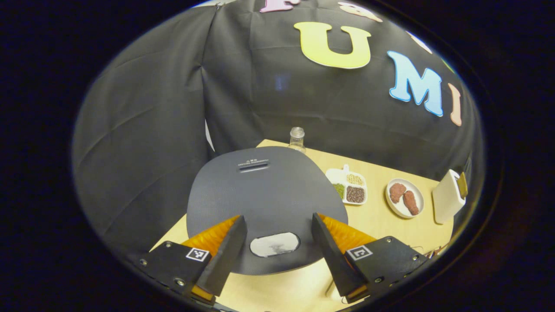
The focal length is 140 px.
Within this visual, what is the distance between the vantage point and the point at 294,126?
0.662 meters

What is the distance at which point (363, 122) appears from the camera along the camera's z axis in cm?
52.4

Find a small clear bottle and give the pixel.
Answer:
[297, 139]

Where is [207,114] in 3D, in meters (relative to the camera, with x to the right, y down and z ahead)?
(-0.424, -0.314, 0.714)

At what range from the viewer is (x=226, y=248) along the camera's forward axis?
0.275ft

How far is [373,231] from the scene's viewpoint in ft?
0.980

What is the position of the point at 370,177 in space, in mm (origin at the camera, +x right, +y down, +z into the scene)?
(406, 82, 509)

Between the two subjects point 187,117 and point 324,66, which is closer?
point 324,66

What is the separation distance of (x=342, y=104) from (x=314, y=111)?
0.453 feet

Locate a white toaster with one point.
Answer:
(448, 202)

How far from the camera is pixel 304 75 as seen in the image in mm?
492

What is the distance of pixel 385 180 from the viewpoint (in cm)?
47.9

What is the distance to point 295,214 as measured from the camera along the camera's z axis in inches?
6.83

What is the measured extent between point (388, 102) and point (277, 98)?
53.0cm

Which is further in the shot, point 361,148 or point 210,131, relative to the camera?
point 210,131

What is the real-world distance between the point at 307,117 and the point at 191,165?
705mm

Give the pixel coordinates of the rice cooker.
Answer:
(264, 203)

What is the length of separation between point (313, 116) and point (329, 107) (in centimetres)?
8.8

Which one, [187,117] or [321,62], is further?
[187,117]

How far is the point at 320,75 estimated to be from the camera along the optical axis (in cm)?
47.0

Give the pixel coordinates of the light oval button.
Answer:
(275,244)
